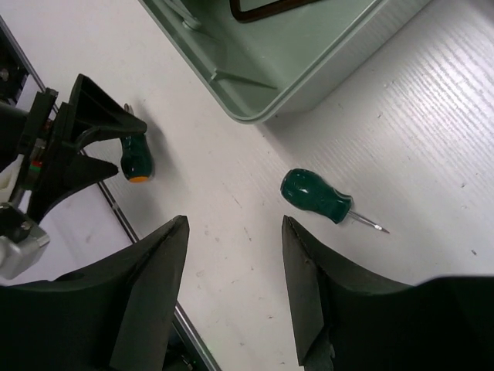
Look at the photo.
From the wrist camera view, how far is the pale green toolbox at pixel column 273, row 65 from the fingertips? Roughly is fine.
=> 19 cm.
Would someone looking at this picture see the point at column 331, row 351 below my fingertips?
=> Yes.
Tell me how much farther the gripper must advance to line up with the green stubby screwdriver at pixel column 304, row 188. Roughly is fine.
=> 8 cm.
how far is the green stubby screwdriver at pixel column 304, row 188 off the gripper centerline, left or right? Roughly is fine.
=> 5 cm to the right.
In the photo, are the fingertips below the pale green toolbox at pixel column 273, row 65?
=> Yes.
